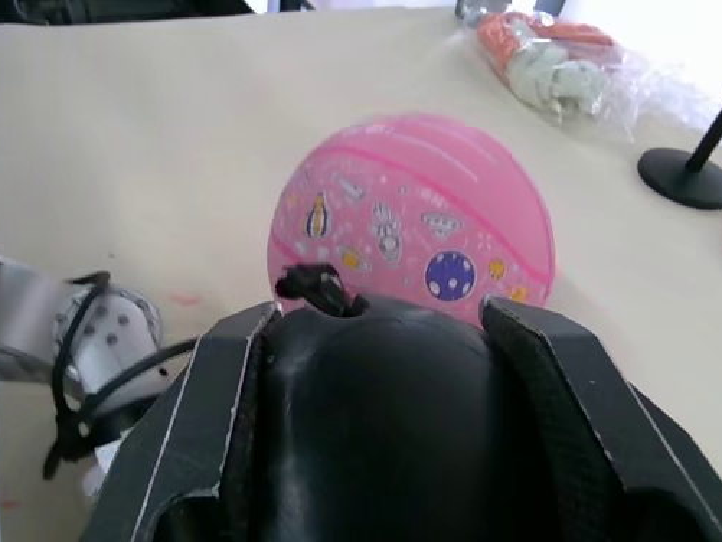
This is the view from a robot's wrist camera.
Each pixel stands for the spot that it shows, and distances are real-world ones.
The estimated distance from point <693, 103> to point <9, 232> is 757 millimetres.
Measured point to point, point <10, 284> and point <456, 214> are 236 millimetres apart.
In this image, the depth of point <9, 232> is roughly 442 millimetres.
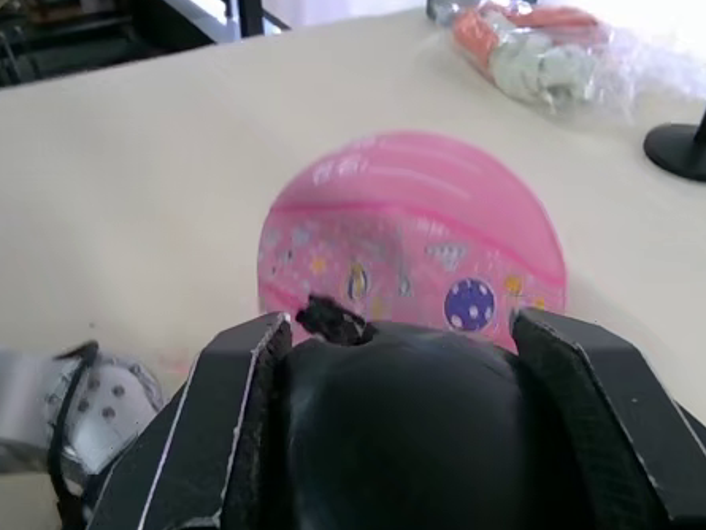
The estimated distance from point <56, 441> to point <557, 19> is 723 millimetres.
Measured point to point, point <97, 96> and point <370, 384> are 762 millimetres apart.
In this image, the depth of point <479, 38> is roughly 740 millimetres.
